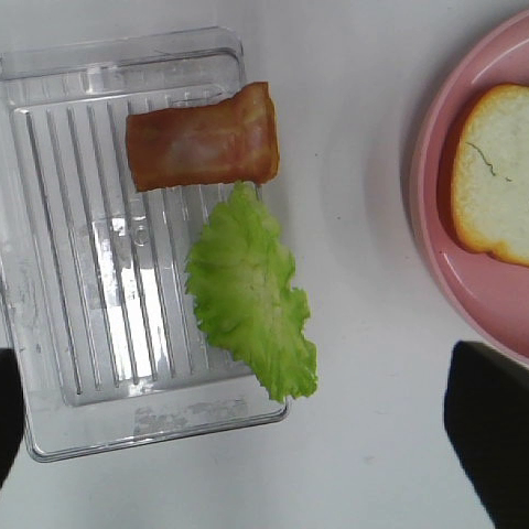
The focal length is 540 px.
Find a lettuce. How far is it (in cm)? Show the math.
Position in the image: (247, 291)
Endpoints: (215, 207), (284, 400)
Size in the image = sqrt((284 - 215)**2 + (400 - 207)**2) = 205 px
Physical size ~ 11.1 cm
Distance = focal length * physical size / size in the image = 540 * 11.1 / 205 = 29.2 cm
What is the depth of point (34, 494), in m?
0.32
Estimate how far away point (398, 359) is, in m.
0.33
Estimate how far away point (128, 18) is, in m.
0.30
